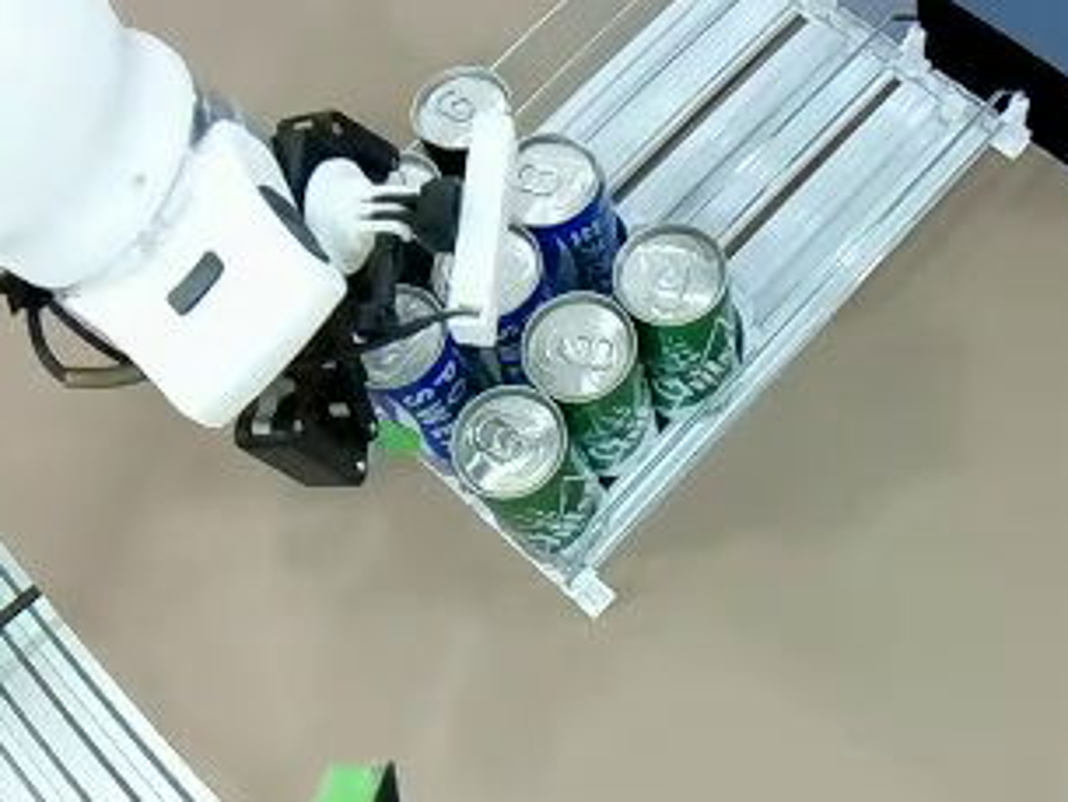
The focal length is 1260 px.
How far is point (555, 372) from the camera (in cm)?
54.9
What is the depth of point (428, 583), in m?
0.669
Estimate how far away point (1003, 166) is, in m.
0.718
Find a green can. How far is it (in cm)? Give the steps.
Pixel: (579, 348)
Edges: (559, 404), (637, 351)
Apparent span = √((637 − 559)² + (404 − 351)²) = 94 px
Real span ≈ 4.1 cm
Depth = focal length × real span ÷ apparent span = 1260 × 4.1 ÷ 94 = 55.0 cm
